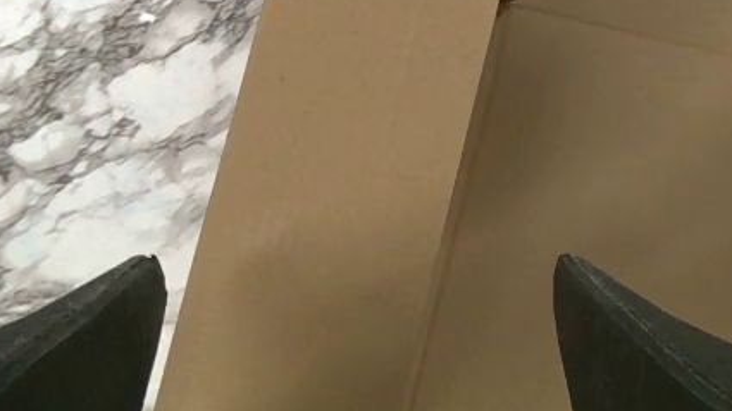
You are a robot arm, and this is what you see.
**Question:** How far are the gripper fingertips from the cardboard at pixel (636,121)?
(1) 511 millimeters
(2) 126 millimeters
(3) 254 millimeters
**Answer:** (3)

